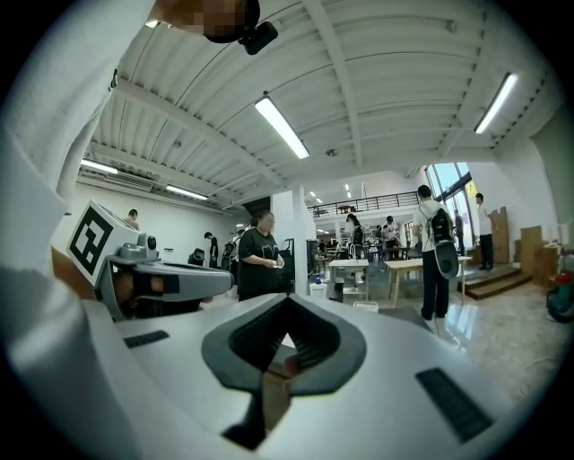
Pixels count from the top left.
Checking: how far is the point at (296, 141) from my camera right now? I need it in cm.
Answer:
The point at (296, 141) sits about 156.3cm away.
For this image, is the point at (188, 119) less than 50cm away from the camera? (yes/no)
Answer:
no
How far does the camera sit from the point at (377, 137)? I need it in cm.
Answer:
Maybe 163.6cm.
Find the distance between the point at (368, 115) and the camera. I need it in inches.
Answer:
The depth is 52.1in.
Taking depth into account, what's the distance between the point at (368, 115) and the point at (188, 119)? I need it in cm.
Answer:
About 229.0cm.
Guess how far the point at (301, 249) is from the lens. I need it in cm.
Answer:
It's 259.6cm away.
